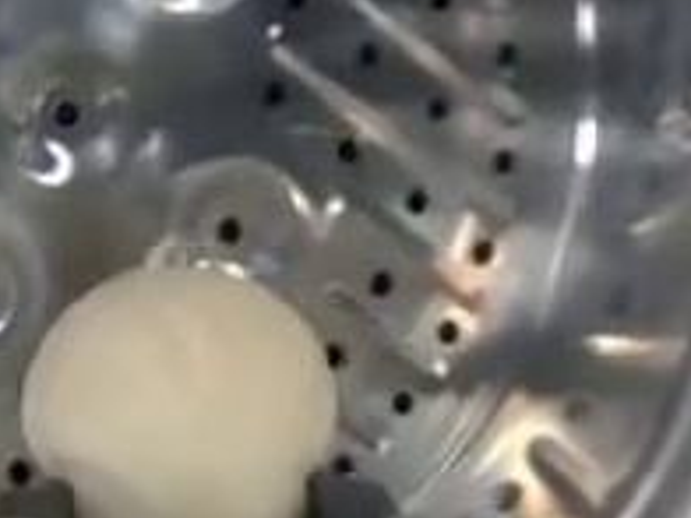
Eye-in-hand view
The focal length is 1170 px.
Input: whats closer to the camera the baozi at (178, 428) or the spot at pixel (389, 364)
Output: The baozi at (178, 428) sits closer.
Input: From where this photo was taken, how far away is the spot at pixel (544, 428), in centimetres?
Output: It's 30.1 cm away.
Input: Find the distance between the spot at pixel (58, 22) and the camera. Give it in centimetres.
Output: I'd estimate 26.8 cm.
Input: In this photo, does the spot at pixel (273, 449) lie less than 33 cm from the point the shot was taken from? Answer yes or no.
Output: Yes.
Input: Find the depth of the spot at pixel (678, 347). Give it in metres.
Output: I'd estimate 0.279 m.
